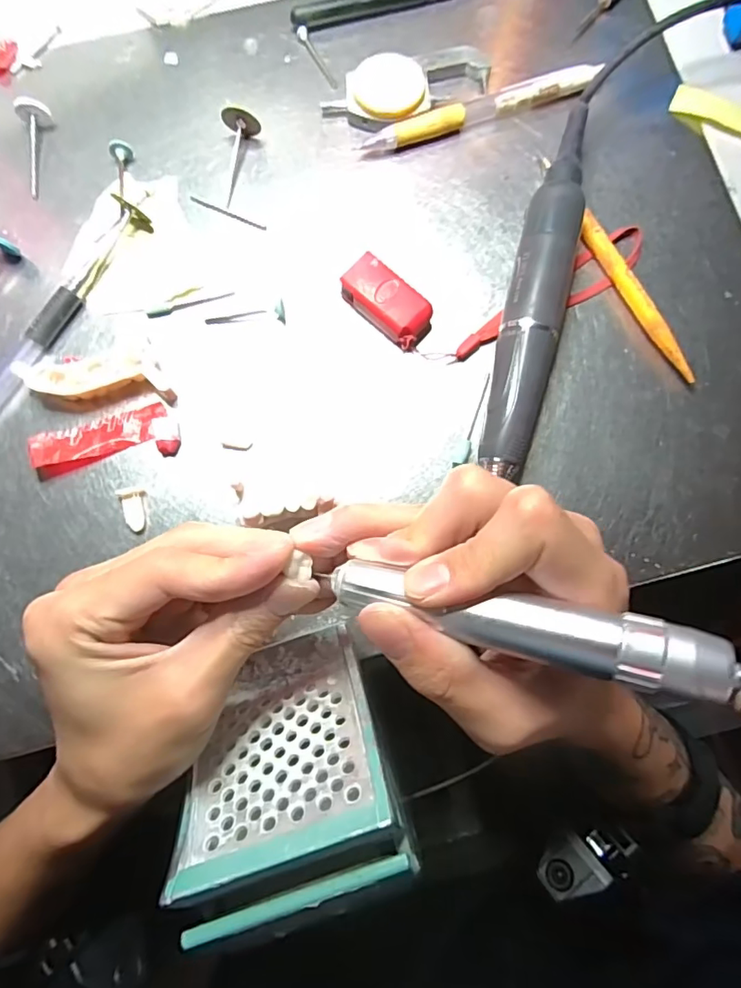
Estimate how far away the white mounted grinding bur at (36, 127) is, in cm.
27.0
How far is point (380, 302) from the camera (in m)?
0.241
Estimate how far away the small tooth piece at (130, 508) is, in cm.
23.9
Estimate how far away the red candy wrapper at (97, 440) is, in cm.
24.2
